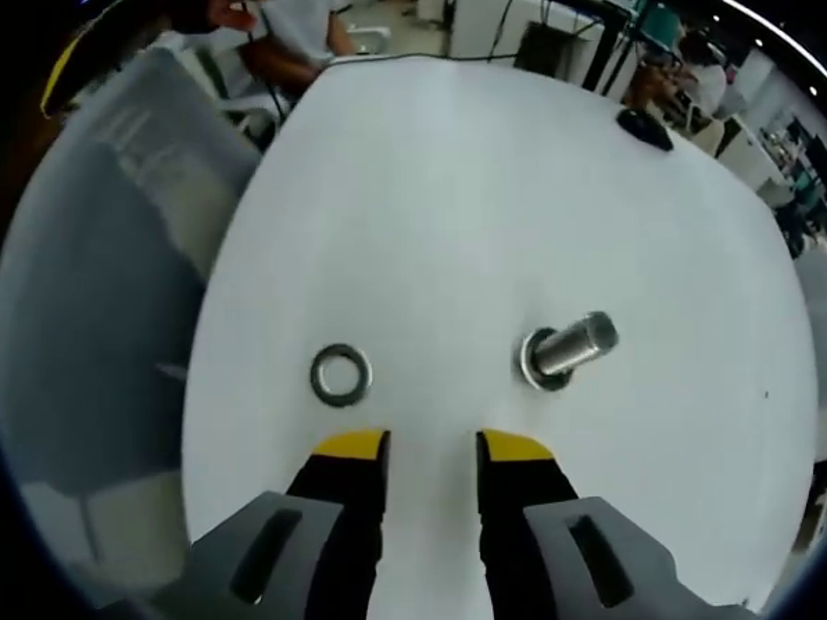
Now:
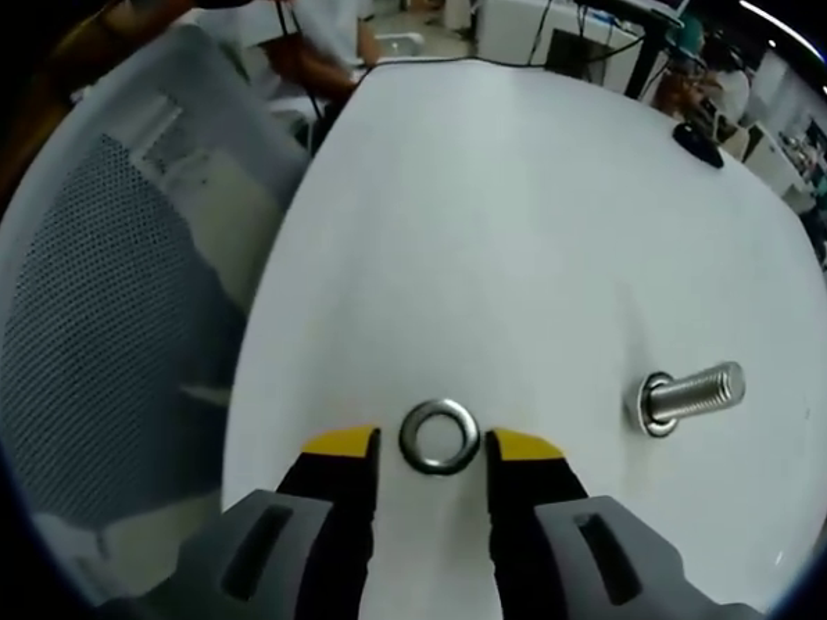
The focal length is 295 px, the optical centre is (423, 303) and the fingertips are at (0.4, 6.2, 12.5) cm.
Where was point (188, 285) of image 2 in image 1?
[161, 273]
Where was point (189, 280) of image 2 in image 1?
[162, 269]
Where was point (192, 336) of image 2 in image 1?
[165, 315]
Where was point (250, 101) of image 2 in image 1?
[211, 110]
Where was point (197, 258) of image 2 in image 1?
[171, 248]
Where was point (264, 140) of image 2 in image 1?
[223, 143]
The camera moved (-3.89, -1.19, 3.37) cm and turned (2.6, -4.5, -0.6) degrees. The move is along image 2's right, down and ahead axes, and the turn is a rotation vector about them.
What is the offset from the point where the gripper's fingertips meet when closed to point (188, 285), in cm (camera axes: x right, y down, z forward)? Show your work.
Match in image 1: (161, 273)
Lens distortion: too large to triangulate
Depth ≈ 13.1 cm
Right of the camera ≈ -13.7 cm
Down from the camera ≈ -1.1 cm
From the fingertips = (right, down, depth) − fingertips = (-13.7, -1.1, 13.1) − (0.4, 6.2, 12.5) = (-14.1, -7.3, 0.6) cm
Between the fingers? no
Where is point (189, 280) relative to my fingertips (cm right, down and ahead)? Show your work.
Match in image 1: (162, 269)
Lens distortion: too large to triangulate
Depth ≈ 13.1 cm
Right of the camera ≈ -13.6 cm
Down from the camera ≈ -1.3 cm
From the fingertips = (right, down, depth) − fingertips = (-13.6, -1.3, 13.1) − (0.4, 6.2, 12.5) = (-14.0, -7.5, 0.6) cm
Between the fingers? no
